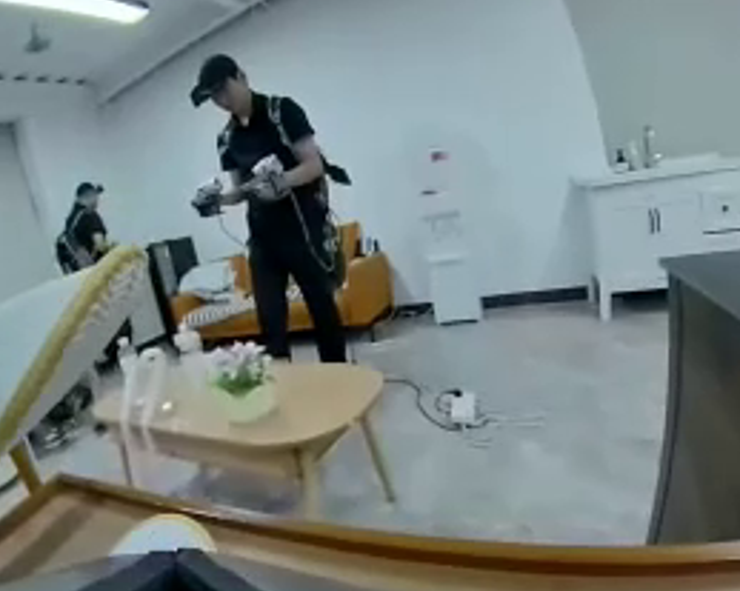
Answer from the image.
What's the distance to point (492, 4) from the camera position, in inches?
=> Approximately 107.9 inches.
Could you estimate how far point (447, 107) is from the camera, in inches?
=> Its depth is about 117.9 inches.
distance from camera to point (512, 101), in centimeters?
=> Depth: 287.8 centimeters.
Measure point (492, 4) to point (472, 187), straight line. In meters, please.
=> The distance is about 1.187 meters.
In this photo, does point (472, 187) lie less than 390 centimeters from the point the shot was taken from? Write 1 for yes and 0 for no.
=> 1
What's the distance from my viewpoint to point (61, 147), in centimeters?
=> I'd estimate 322.3 centimeters.
